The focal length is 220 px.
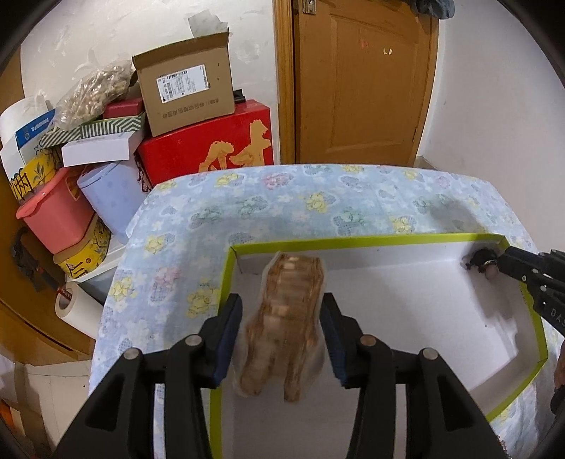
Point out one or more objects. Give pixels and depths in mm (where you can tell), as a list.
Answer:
- tape roll [81, 311]
- wooden door [360, 81]: 671 mm
- pink bin [57, 212]

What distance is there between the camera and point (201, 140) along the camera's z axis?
21.11 inches

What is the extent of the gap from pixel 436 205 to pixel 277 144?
2.388 feet

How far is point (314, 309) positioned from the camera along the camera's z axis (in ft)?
0.316

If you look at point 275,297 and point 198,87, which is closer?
point 275,297

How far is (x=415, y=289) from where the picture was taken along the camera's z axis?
149 millimetres

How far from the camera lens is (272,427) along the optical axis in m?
0.094

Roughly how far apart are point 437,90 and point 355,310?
4.707ft

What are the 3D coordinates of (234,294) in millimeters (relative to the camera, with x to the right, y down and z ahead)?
(-23, 27, 108)

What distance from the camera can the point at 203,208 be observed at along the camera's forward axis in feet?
0.737

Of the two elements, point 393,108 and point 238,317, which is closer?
point 238,317

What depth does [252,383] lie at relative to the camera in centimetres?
7.8

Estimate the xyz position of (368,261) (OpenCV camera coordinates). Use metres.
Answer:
(0.069, 0.015, 0.159)

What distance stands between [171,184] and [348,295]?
0.839 feet

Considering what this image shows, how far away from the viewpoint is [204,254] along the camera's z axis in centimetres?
18.4

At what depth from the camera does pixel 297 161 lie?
2.929 ft

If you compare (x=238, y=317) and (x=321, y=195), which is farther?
(x=321, y=195)
